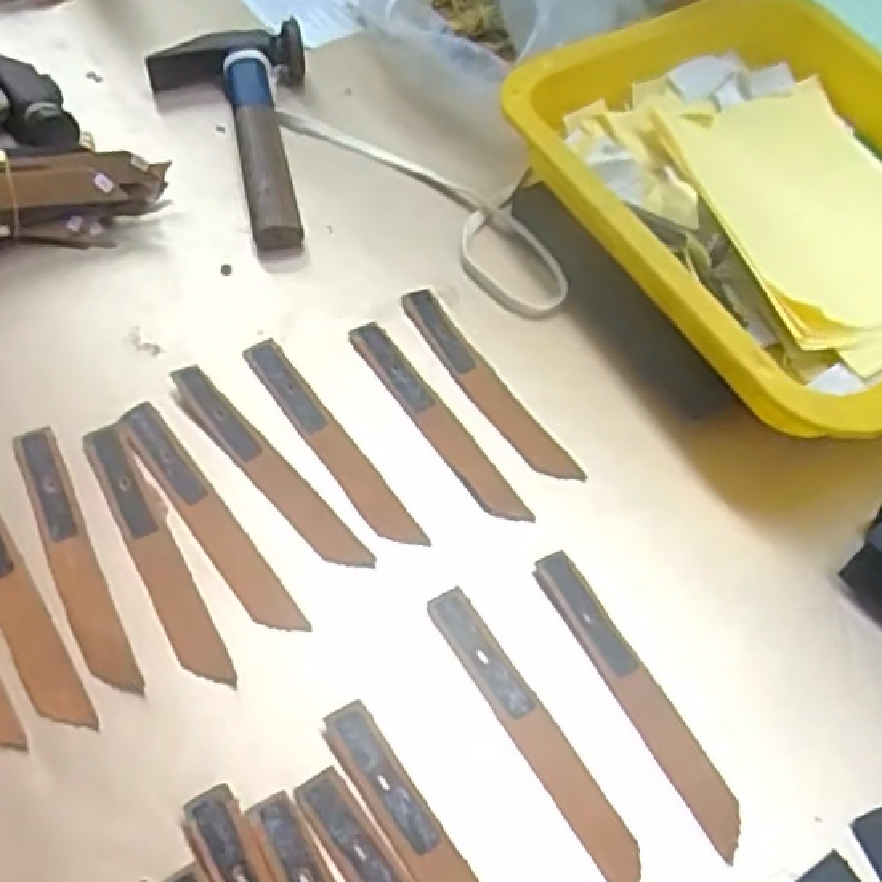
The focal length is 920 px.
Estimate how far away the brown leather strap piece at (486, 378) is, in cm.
42.8
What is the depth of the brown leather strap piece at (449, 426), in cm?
41.5
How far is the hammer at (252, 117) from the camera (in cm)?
49.6
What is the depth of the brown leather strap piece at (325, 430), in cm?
40.3
